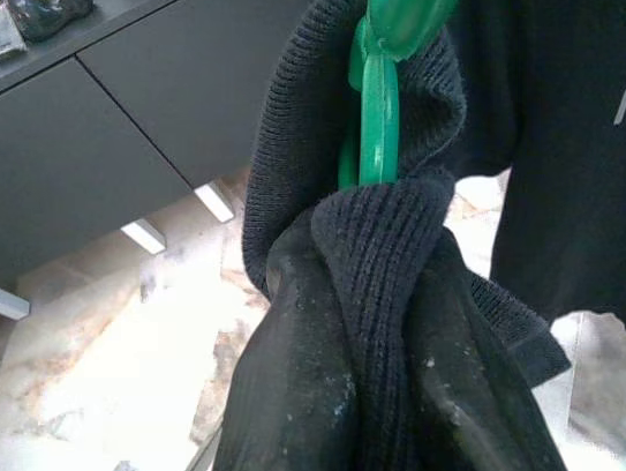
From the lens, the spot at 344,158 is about 11 centimetres away.
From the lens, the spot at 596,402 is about 65 centimetres away.
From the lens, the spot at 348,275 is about 6 centimetres away.
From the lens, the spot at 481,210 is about 87 centimetres away.
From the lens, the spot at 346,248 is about 7 centimetres away.
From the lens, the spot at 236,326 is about 92 centimetres away.
